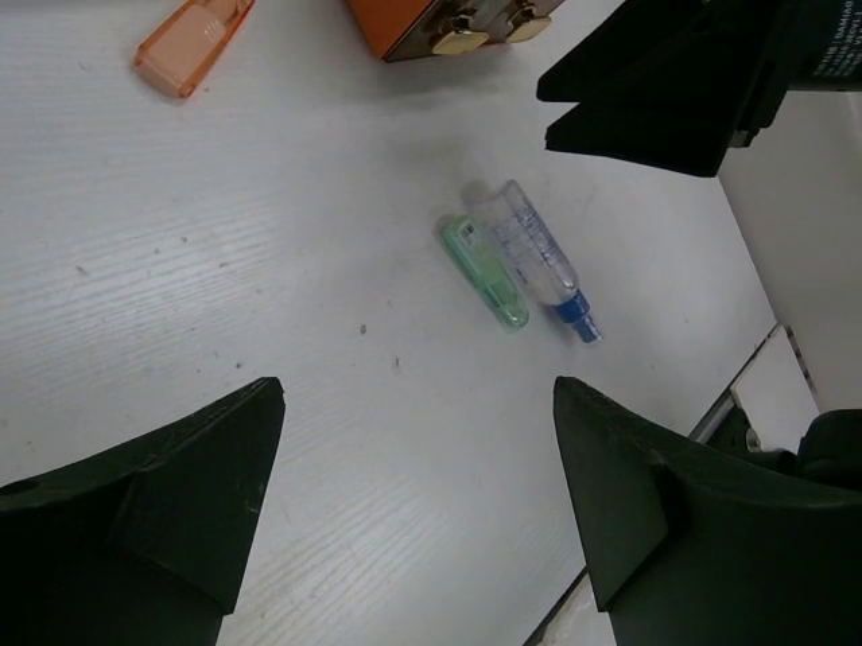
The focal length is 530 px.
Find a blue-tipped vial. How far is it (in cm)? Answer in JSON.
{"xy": [509, 218], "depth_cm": 35.0}
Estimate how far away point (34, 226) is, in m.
0.205
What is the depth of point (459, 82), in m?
0.384
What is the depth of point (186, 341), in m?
0.230
